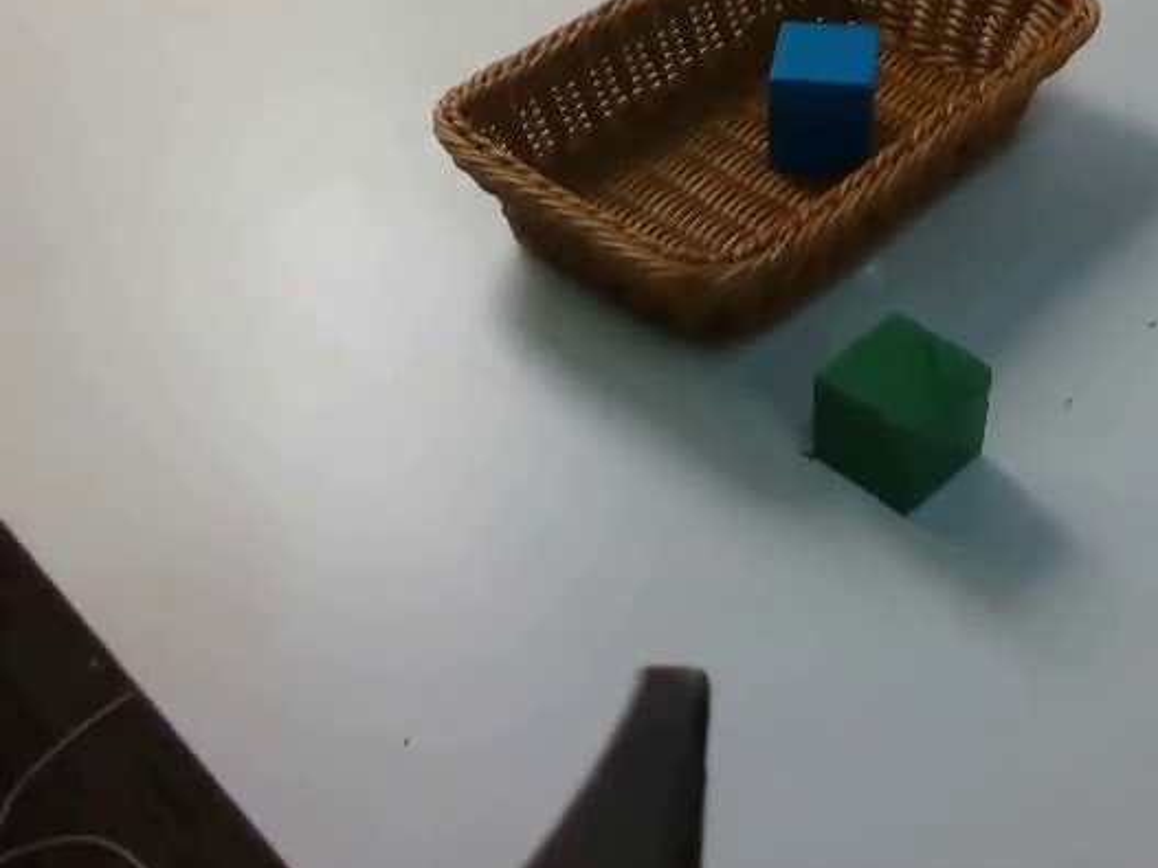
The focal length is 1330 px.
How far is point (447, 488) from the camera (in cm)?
54.8
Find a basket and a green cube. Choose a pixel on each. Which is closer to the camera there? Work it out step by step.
Basket: pixel (596, 236), depth ≈ 55.2 cm
Green cube: pixel (899, 412), depth ≈ 50.0 cm
Comparison: 50.0 < 55.2
Closer to the camera: green cube
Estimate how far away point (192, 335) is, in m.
0.62
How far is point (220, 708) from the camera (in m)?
0.48
